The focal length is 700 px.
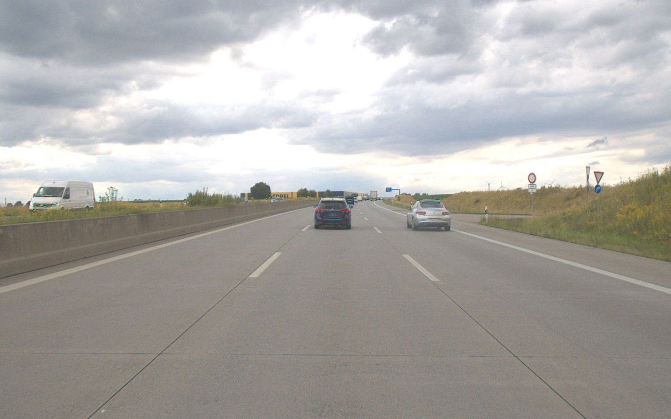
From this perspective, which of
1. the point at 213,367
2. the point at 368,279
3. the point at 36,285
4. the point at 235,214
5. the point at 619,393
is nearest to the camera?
the point at 619,393

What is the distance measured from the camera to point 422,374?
20.1ft

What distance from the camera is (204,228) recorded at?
103 ft

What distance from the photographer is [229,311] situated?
944 cm

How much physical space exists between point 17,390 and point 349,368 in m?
2.77

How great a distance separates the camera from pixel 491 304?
405 inches

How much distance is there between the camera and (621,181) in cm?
3746

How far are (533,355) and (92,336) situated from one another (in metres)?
4.74

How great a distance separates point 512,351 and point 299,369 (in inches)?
90.6

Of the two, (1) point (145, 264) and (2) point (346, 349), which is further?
(1) point (145, 264)

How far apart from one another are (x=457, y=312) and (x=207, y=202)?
30.1 m

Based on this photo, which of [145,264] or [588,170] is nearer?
[145,264]

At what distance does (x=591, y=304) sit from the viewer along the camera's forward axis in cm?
1027

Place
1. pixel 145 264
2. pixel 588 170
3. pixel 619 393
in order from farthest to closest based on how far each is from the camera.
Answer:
pixel 588 170 → pixel 145 264 → pixel 619 393

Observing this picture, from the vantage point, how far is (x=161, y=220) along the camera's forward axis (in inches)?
957

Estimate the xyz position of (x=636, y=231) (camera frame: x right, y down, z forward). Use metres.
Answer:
(12.20, 0.83, 27.88)

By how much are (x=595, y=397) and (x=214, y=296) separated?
6811 mm

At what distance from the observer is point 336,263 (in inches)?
650

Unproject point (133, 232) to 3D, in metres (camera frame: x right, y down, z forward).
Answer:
(-6.04, 0.66, 21.07)

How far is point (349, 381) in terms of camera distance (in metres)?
5.93

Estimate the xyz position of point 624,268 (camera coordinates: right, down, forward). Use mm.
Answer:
(6509, 1279, 15543)

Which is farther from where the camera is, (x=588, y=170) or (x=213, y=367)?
(x=588, y=170)

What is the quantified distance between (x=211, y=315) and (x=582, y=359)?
4.63m
